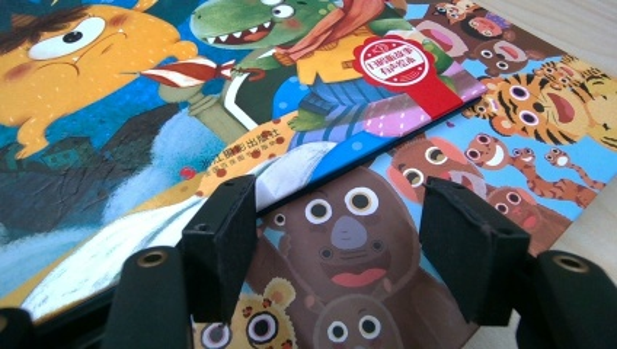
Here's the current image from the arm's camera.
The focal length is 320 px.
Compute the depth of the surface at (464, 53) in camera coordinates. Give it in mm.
155 millimetres
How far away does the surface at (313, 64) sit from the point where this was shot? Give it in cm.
13 centimetres
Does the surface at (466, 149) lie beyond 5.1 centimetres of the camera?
yes
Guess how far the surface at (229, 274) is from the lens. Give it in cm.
7 centimetres
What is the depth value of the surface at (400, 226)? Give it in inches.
4 inches
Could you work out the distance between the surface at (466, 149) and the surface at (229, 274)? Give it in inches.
4 inches
